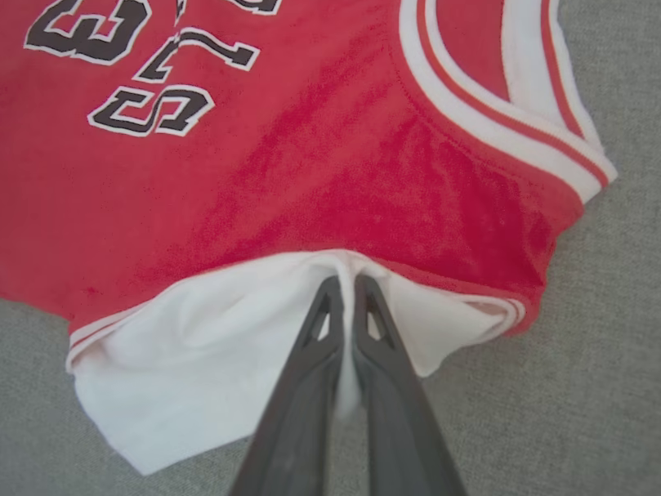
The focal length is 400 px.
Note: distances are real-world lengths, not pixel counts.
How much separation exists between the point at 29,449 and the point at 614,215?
0.239m

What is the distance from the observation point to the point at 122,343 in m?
0.134

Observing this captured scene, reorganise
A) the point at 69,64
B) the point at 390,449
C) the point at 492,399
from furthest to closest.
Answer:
1. the point at 69,64
2. the point at 492,399
3. the point at 390,449

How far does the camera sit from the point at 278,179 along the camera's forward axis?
146mm

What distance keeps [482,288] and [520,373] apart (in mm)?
28

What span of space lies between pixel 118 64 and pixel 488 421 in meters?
0.211

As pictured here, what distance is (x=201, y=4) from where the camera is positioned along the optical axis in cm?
17.7

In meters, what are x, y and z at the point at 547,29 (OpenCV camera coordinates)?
(0.079, -0.081, 0.139)

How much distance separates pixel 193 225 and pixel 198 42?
0.270 feet

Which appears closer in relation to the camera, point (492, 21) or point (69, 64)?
point (492, 21)

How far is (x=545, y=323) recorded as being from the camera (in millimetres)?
119

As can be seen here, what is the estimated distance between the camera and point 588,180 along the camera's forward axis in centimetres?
12.0

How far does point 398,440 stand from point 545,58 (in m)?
0.139

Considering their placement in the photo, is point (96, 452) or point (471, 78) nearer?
point (471, 78)

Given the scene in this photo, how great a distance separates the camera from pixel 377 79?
146 millimetres

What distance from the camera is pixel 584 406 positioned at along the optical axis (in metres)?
0.112

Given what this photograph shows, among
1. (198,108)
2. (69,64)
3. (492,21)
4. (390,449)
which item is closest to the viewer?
(390,449)

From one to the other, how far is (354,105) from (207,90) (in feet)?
0.210

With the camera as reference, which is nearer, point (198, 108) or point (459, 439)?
point (459, 439)

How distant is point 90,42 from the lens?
0.644 feet

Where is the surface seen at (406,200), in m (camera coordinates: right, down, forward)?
(0.025, -0.016, 0.132)

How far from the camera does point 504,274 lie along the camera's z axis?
11.9cm

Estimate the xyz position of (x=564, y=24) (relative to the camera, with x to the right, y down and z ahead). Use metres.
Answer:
(0.088, -0.084, 0.141)
